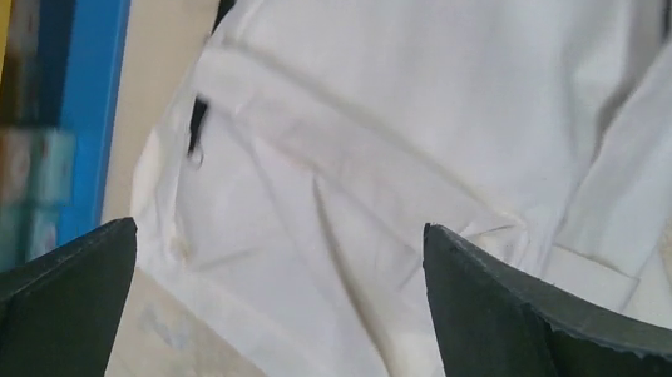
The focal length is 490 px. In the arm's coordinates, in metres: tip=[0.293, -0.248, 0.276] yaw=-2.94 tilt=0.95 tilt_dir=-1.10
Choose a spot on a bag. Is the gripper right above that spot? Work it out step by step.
Bag: at (450, 45)
Where the gripper would land: (379, 206)
Offset right in the image ≈ 0.044 m
Offset up in the image ≈ 0.094 m
Image right, in the arm's axes = (cos(yaw), sin(yaw)) = (cos(-2.94), sin(-2.94)) = (-0.980, -0.200)
Image up, in the arm's axes = (-sin(yaw), cos(yaw)) = (0.200, -0.980)
Move = offset right * image right + offset up * image up = 0.044 * (-0.980, -0.200) + 0.094 * (0.200, -0.980) = (-0.024, -0.101) m
Goal = tip + move = (0.293, -0.248) + (-0.024, -0.101) = (0.269, -0.349) m
Distance to move = sqrt((-0.024)^2 + (-0.101)^2) = 0.104 m
Lined up (within 0.02 m)? 0.104 >= 0.02, so no
